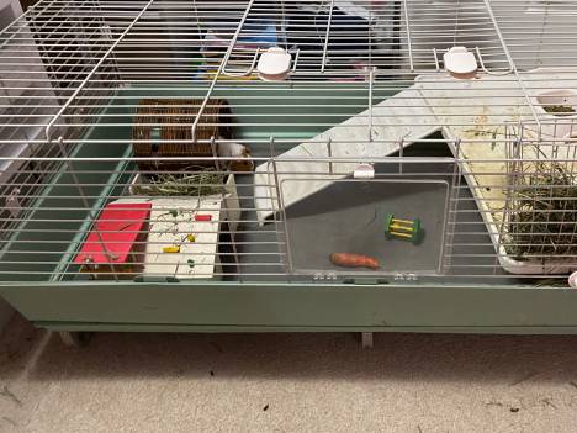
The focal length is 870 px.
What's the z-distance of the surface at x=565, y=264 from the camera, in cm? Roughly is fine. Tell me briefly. 137 centimeters.
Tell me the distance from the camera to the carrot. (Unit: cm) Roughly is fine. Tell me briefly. It's 149 centimeters away.
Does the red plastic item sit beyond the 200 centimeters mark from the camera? no
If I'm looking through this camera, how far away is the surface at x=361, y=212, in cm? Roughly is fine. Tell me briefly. Looks like 162 centimeters.
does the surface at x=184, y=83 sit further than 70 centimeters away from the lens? yes
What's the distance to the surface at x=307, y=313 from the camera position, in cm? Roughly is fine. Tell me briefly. 139 centimeters.
